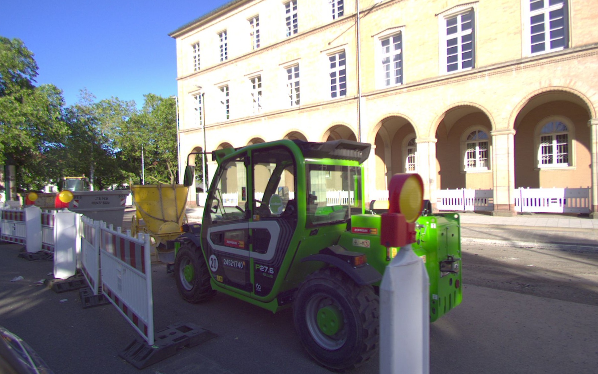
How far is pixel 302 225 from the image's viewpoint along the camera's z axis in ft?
13.9

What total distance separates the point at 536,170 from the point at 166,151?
4137 centimetres

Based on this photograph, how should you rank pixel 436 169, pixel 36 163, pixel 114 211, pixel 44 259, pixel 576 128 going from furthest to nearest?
1. pixel 36 163
2. pixel 576 128
3. pixel 114 211
4. pixel 44 259
5. pixel 436 169

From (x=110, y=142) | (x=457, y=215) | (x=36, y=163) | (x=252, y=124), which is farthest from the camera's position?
(x=110, y=142)

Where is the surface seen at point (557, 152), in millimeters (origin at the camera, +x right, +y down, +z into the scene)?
(13199, -1697, 17391)

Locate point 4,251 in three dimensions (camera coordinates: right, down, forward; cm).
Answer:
(-793, 168, 883)

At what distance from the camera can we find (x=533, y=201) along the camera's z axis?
15.5 meters

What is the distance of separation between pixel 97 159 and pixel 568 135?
141 ft

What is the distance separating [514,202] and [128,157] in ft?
157

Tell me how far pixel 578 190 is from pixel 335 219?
14.1 meters

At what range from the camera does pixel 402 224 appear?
2837 millimetres

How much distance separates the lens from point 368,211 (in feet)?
11.8

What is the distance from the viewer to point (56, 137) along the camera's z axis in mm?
30372

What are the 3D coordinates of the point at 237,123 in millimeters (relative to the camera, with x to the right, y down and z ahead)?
(-4252, -4182, 22834)

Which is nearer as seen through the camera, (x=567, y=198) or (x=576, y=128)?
(x=567, y=198)

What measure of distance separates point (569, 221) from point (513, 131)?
12.4 ft

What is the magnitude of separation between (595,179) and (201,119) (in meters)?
22.5

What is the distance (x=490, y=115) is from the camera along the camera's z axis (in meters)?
13.8

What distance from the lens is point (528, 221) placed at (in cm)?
1178

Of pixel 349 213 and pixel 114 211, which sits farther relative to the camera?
pixel 114 211

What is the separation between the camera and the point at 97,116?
1747 inches

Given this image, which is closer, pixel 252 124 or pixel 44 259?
pixel 44 259

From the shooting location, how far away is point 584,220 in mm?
11434
